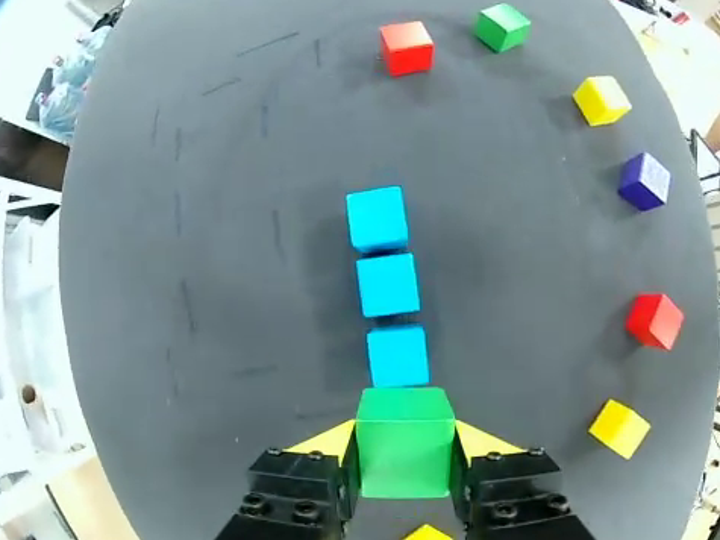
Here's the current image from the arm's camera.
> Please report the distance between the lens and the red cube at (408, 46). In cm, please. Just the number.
16.1
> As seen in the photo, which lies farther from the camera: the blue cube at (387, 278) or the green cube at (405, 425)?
blue cube
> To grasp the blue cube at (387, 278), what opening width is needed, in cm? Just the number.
3.0
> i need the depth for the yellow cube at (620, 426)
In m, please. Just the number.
0.172
